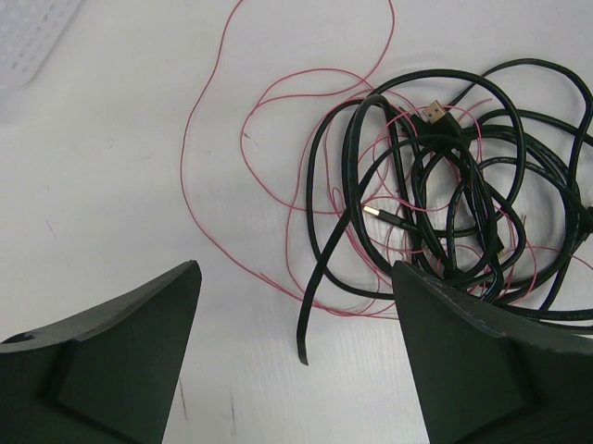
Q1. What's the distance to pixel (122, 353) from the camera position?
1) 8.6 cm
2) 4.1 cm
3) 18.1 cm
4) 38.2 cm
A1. 1

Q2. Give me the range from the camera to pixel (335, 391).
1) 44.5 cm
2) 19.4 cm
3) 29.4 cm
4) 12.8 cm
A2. 3

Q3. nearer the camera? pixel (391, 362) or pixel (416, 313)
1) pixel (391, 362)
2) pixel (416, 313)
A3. 2

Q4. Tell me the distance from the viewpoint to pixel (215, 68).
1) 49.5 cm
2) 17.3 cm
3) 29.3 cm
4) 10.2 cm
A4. 3

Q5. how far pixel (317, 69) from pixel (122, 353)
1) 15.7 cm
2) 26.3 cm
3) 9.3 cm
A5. 2

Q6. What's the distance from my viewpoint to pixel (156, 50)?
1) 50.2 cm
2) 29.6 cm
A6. 2

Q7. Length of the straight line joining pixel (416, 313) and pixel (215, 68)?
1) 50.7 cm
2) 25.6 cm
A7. 2

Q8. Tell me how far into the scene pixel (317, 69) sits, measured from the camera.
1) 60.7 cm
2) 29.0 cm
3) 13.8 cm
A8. 2

